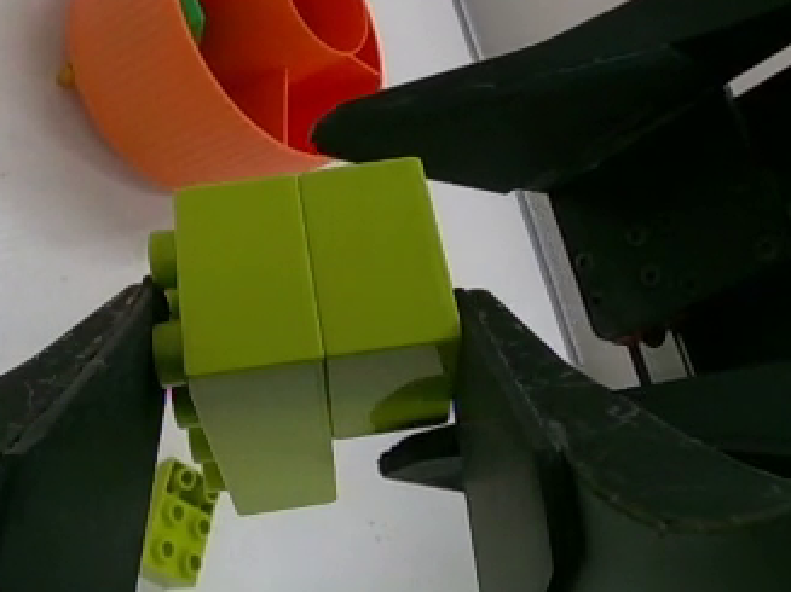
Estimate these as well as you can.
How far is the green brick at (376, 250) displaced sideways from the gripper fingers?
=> Around 1.1 cm to the right.
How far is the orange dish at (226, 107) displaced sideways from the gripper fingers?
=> Around 4.3 cm to the left.
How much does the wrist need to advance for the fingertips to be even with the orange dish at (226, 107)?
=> About 20.4 cm, forward only.
